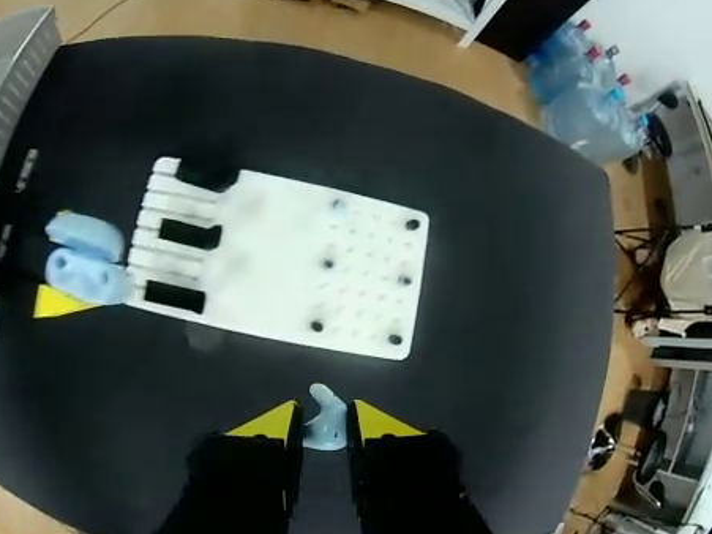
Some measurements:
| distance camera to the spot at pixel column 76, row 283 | 12.2 cm |
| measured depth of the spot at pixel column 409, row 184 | 36.4 cm |
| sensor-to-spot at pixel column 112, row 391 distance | 26.1 cm |
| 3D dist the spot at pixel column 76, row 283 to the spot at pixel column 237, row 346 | 19.4 cm |
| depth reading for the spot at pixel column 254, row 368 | 30.3 cm |
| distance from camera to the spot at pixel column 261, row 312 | 30.4 cm |
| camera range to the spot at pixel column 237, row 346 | 30.1 cm |
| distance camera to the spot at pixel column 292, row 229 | 32.0 cm |
